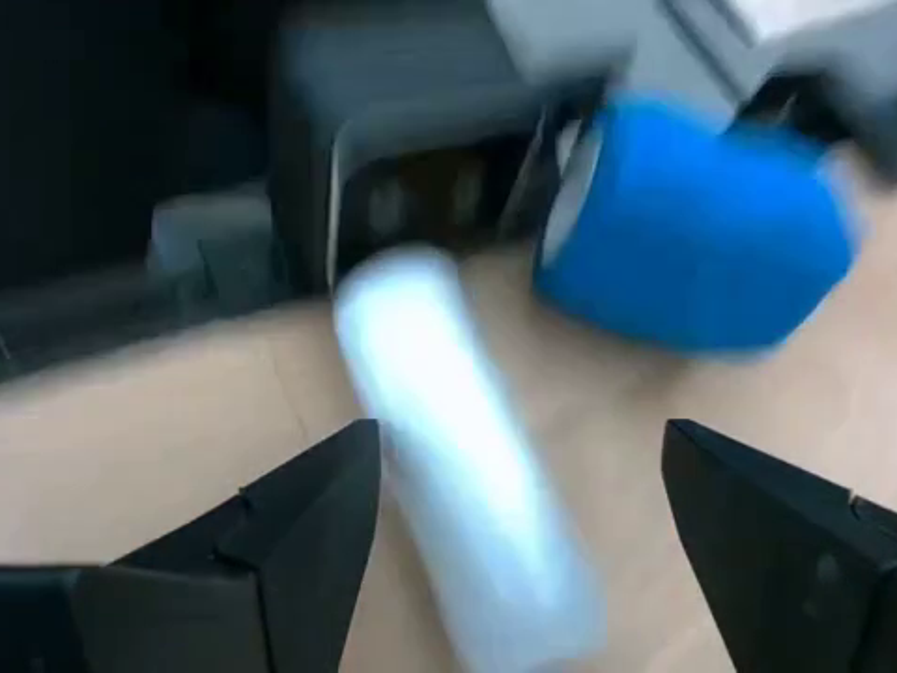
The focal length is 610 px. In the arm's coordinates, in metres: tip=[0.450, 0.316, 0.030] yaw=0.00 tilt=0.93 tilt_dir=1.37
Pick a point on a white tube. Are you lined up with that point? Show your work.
White tube: at (455, 455)
Spot straight below the gripper: (512, 448)
Error right in the image ≈ -0.011 m
Error up in the image ≈ -0.002 m
Image right, in the arm's axes = (cos(yaw), sin(yaw)) = (cos(0.00), sin(0.00)) = (1.000, 0.000)
Image up, in the arm's axes = (-sin(yaw), cos(yaw)) = (0.000, 1.000)
Move = error right × image right + error up × image up = -0.011 × (1.000, 0.000) + (-0.002) × (0.000, 1.000) = (-0.011, -0.002) m
Goal = tip + move = (0.450, 0.316) + (-0.011, -0.002) = (0.439, 0.314) m
Distance to move = √((-0.011)² + (-0.002)²) = 0.011 m
Lined up (within 0.02 m)? 0.011 < 0.02, so yes
